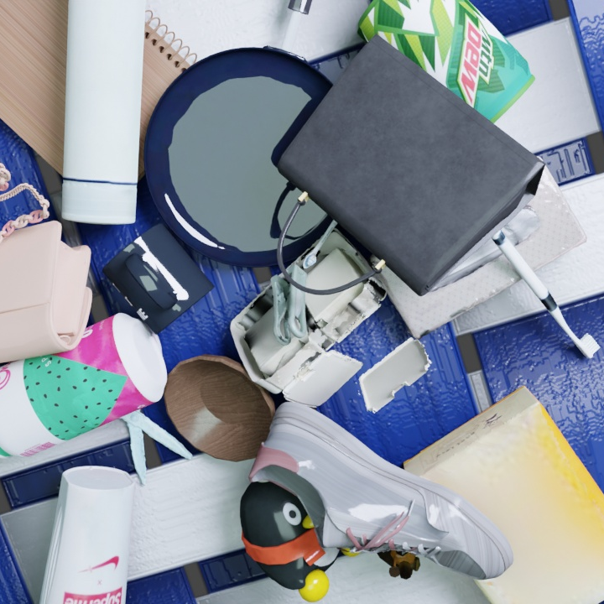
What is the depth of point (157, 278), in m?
0.66
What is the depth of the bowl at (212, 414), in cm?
73.8
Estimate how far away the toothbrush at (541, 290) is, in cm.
69.2
